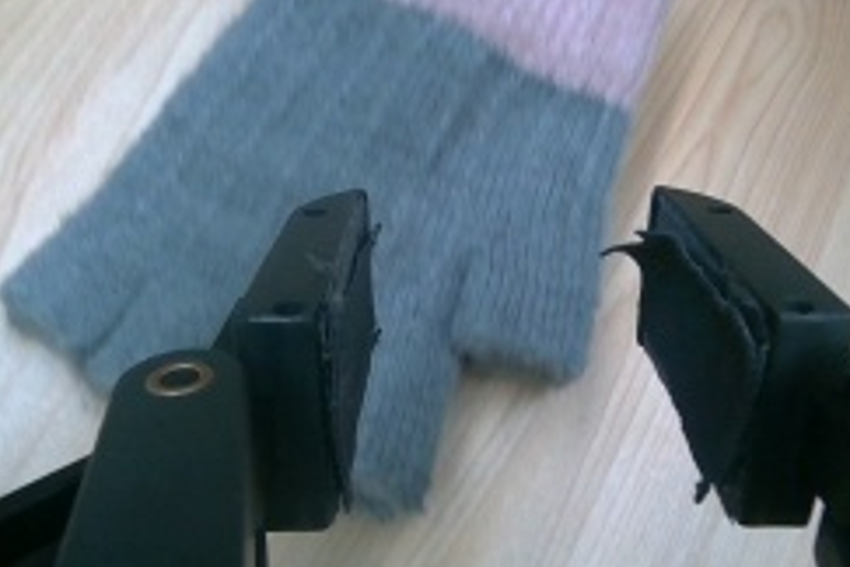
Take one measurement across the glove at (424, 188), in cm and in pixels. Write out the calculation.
Physical size ≈ 10.8 cm
Opposite edges: (233, 25), (589, 330)
Size in the image = √((589 - 233)² + (330 - 25)²) = 469 px
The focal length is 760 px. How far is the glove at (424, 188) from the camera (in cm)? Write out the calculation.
Depth = focal length × physical size / size in the image = 760 × 10.8 / 469 = 17.5 cm
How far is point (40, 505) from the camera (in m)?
0.07
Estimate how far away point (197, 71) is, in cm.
18.0
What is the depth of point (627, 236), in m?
0.19
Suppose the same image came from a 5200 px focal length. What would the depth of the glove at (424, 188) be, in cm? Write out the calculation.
Depth = focal length × physical size / size in the image = 5200 × 10.8 / 469 = 119.7 cm
